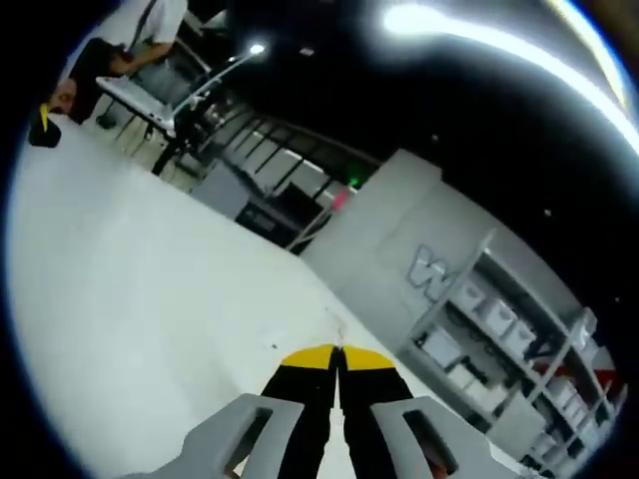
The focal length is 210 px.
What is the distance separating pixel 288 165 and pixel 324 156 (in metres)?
0.90

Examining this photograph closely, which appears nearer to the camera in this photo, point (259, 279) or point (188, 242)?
point (188, 242)

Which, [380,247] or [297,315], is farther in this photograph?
[380,247]

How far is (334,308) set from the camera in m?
0.76

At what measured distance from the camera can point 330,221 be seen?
283.1 cm

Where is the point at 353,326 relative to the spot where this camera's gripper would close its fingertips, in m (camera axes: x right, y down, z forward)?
(0.064, 0.231, 0.595)

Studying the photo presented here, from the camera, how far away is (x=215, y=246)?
0.42 meters

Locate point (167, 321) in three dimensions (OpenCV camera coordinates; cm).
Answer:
(-18.3, 8.2, 16.9)

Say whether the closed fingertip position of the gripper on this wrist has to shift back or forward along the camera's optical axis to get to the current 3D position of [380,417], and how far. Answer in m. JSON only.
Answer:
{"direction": "back", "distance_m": 0.081}

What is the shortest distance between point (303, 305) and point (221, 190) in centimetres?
207.9

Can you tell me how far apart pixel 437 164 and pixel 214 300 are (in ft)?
10.19

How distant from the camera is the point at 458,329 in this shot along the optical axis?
6.666 ft

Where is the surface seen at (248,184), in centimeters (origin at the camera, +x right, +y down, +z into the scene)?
(-98.8, -73.9, 224.4)

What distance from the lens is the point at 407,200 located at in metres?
2.55

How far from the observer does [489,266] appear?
1756mm

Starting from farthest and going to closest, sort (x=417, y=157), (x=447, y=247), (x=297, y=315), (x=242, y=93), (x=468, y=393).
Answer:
(x=242, y=93), (x=417, y=157), (x=447, y=247), (x=468, y=393), (x=297, y=315)

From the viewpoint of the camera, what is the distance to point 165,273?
0.22 m

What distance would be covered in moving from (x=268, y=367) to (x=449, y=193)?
119.45 inches

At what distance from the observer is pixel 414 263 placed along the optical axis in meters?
2.46

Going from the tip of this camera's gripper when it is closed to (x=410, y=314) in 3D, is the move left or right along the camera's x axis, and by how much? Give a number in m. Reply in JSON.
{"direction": "right", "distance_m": 0.416}

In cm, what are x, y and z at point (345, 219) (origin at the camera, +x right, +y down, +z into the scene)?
(17.1, -37.4, 276.4)

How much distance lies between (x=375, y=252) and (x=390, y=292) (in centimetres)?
142.6

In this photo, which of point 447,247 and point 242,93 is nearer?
point 447,247

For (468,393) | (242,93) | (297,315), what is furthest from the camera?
(242,93)

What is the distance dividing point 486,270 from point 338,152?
349.3cm

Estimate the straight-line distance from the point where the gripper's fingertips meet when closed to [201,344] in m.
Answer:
0.18

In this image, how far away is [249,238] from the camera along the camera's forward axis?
2.243ft
